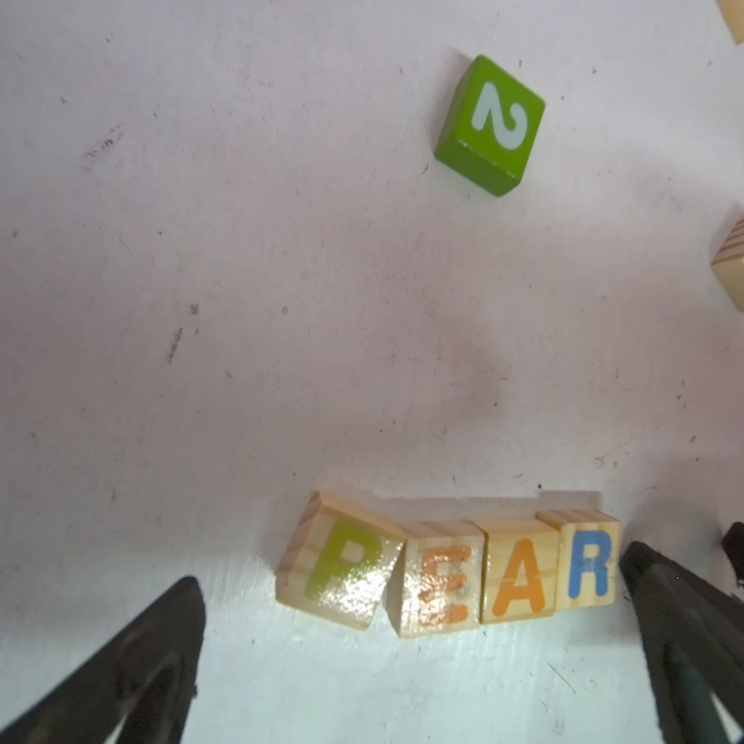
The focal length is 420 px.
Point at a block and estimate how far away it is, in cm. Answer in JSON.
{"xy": [346, 546], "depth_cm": 12.6}
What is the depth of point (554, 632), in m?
0.17
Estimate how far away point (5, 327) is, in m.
0.11
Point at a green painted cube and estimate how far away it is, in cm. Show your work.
Position in the image: (487, 141)
Edges: (449, 111), (533, 140)
Size in pixels = √((533 − 449)² + (140 − 111)²) = 89 px
True size ≈ 3.1 cm
Depth = focal length × true size / size in pixels = 420 × 3.1 / 89 = 14.6 cm
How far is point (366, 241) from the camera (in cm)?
14.0
